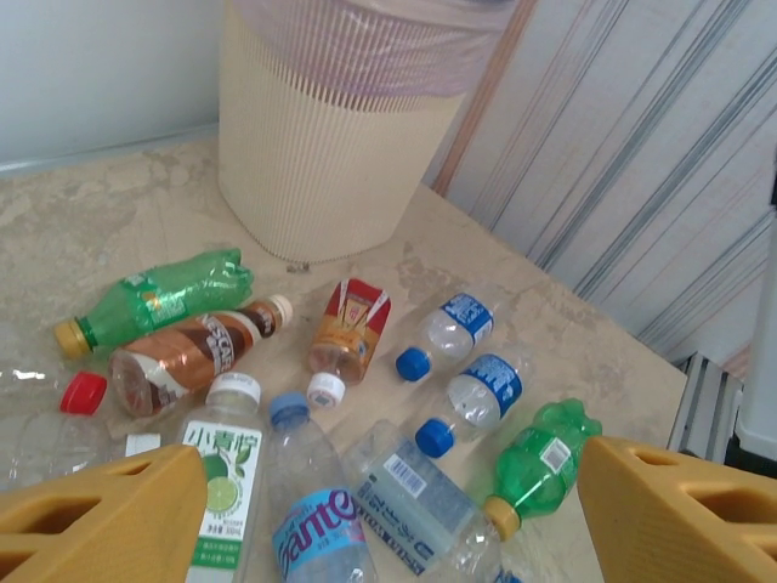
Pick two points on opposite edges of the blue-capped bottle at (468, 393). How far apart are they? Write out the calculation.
Physical size ≈ 5.7 cm
Edges: (453, 378), (498, 423)
Apparent size = √((498 - 453)² + (423 - 378)²) = 64 px
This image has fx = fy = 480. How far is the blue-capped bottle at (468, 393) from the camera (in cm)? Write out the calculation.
Depth = focal length × physical size / apparent size = 480 × 5.7 / 64 = 42.8 cm
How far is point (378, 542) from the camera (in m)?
0.36
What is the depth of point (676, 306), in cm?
67.7
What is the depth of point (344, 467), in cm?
35.2
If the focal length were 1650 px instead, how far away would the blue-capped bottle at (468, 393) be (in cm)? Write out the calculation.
Depth = focal length × physical size / apparent size = 1650 × 5.7 / 64 = 147.0 cm
